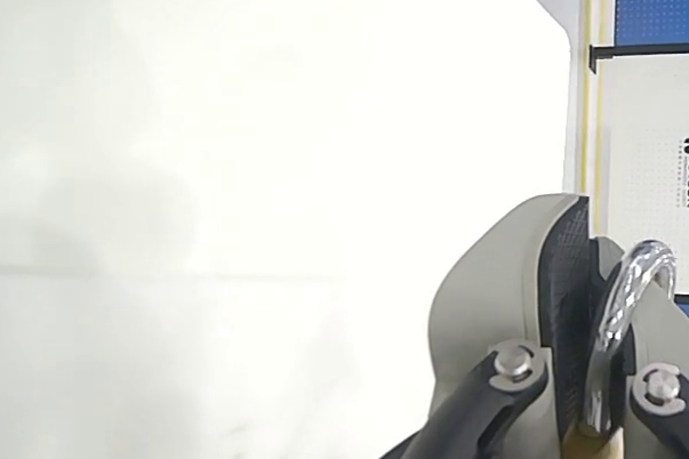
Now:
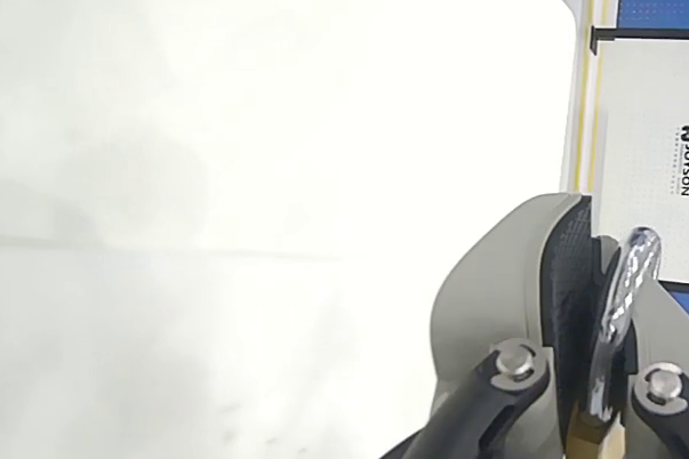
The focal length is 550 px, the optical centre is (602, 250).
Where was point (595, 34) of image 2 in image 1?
[594, 54]
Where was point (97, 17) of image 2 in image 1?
[91, 52]
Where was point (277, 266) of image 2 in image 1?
[276, 288]
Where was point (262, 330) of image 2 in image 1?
[263, 352]
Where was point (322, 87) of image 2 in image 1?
[315, 112]
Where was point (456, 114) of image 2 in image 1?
[451, 134]
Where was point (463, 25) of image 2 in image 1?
[454, 47]
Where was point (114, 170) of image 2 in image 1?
[112, 199]
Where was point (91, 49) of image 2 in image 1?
[86, 83]
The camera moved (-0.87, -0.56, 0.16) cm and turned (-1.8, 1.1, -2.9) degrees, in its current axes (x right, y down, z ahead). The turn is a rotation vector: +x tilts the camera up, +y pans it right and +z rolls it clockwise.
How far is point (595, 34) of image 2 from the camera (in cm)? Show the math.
Same point in image 1: (594, 54)
Lens distortion: small
Corrected for the turn = (594, 54) rotated by (1.8, -1.1, 2.9) degrees = (594, 34)
Disparity in x = 594 − 595 = -1 px, too small to triangulate
Depth ≈ 311.2 cm
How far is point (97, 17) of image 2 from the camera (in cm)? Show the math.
Same point in image 1: (91, 52)
Lens distortion: too large to triangulate
Depth ≈ 16.8 cm
